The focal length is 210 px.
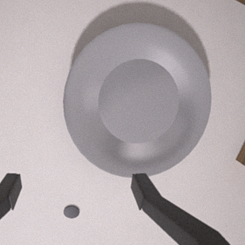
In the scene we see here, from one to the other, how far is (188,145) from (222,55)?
13.4 centimetres

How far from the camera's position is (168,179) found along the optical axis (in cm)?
29.0

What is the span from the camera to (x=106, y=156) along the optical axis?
24.3 centimetres

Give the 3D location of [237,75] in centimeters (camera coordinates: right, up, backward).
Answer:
(17.3, 6.9, -27.4)

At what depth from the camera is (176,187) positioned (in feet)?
0.98

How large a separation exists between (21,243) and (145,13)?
384 mm

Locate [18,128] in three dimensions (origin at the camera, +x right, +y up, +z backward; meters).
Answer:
(-0.124, -0.007, -0.226)

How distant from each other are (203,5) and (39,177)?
0.32 meters

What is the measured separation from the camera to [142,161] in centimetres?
25.7

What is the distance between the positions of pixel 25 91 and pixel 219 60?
25.7cm

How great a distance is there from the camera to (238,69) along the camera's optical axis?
27.3 centimetres

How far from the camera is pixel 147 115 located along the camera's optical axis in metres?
0.25

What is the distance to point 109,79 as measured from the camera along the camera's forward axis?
0.23 meters

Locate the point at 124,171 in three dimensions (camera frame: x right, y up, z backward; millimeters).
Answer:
(4, -60, -249)

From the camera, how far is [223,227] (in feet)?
1.17

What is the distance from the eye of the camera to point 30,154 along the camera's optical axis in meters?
0.24

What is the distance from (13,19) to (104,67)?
4.70 inches
